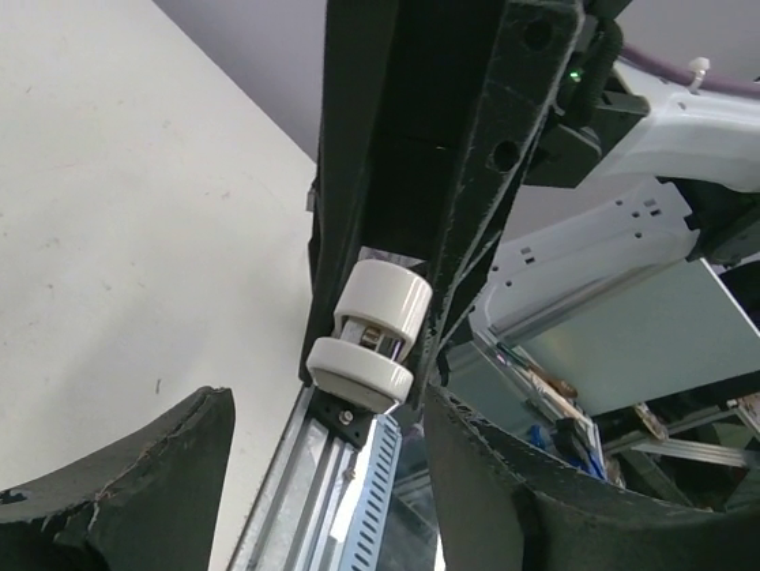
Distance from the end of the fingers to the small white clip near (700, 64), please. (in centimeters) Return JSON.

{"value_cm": 32.8}

